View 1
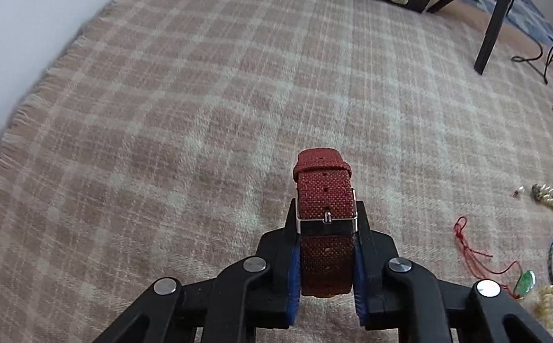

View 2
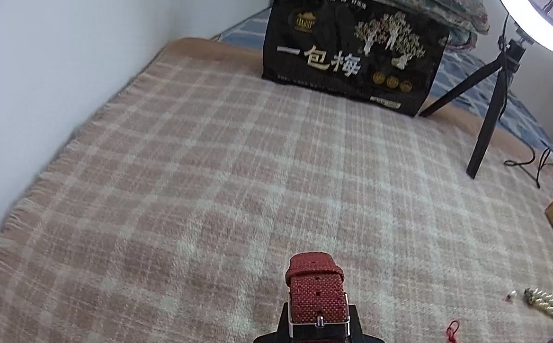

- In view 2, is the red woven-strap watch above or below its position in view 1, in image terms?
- Below.
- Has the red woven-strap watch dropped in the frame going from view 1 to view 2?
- Yes.
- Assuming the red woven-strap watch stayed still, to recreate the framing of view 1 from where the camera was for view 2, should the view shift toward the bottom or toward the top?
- Toward the bottom.
